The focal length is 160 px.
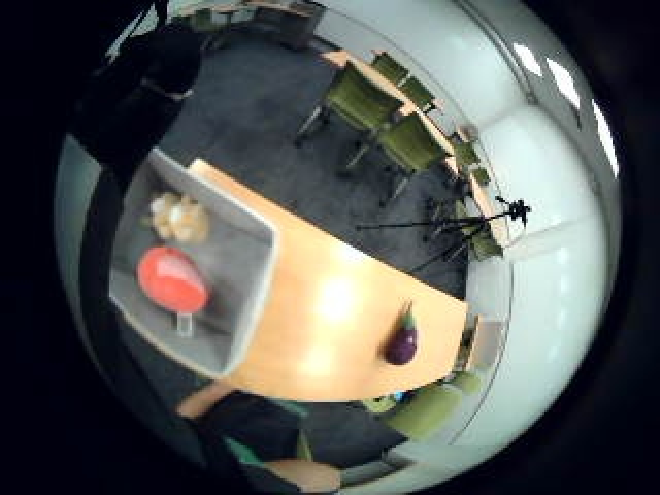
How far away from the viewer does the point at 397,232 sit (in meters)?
1.605

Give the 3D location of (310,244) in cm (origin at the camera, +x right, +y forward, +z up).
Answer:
(-6.1, 38.4, -1.6)

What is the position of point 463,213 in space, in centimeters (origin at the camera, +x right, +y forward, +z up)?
(181.6, 179.3, 35.2)

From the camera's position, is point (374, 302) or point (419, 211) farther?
point (419, 211)

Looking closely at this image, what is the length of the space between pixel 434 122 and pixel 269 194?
12.326 ft

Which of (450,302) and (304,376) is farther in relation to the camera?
(450,302)

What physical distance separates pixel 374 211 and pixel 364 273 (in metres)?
1.177

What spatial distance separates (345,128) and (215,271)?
79.28 inches

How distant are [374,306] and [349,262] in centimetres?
15.5

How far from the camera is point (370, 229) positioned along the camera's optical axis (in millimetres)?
1436

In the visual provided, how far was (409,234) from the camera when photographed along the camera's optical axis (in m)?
1.702

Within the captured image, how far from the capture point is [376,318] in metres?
0.428

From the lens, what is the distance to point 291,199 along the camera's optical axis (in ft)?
3.794

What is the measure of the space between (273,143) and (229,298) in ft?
4.536

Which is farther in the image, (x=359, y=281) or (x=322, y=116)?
(x=322, y=116)

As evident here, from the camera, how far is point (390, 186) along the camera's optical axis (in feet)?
5.680

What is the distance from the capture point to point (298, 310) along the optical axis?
0.337m

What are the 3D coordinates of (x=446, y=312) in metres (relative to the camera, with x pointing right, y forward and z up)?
(0.553, 0.618, -0.370)

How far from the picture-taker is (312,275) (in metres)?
0.372

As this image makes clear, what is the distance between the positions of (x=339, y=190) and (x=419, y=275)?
1.367 metres

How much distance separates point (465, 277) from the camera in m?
2.292

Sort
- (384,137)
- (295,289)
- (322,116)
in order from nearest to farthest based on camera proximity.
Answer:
(295,289) < (384,137) < (322,116)

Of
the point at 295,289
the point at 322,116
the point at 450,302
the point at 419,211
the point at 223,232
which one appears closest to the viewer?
the point at 223,232
